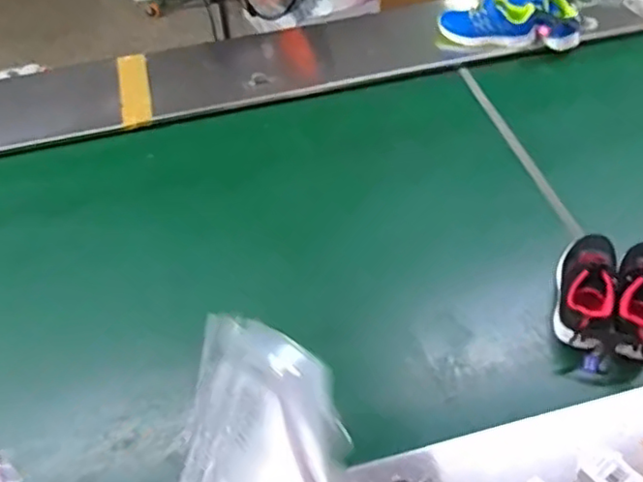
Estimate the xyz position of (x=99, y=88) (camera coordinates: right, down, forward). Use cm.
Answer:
(-45.4, -31.2, 127.8)

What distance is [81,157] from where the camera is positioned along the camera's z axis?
120.1 cm

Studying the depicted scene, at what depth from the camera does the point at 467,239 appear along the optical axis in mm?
1069

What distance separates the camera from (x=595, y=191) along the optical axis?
113.6 cm

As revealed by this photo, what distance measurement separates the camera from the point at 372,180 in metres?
1.187

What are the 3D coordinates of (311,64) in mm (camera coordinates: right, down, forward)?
(-25, -429, 1516)

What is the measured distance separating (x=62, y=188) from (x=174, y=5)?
178.3 centimetres

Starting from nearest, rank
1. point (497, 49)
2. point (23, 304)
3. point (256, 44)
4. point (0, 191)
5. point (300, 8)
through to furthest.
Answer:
point (23, 304), point (0, 191), point (497, 49), point (256, 44), point (300, 8)

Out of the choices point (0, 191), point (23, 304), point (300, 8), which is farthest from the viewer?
point (300, 8)

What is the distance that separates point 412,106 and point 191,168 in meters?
0.448

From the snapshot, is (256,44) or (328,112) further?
(256,44)

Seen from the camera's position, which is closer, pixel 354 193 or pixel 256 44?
pixel 354 193

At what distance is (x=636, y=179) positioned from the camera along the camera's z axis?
117.1 cm

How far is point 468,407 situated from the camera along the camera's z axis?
32.70 inches

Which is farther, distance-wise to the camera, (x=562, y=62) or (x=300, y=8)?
(x=300, y=8)

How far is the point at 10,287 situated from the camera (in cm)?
101.7

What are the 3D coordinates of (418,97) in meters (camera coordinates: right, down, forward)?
(0.193, -0.286, 1.242)

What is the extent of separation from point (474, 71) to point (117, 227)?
0.764m

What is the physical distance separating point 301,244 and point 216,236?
0.516 ft

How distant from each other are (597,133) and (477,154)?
10.46 inches

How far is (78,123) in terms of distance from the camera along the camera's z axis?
4.114ft

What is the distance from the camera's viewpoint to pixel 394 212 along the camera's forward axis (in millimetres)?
1146

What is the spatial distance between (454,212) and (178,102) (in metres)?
0.662
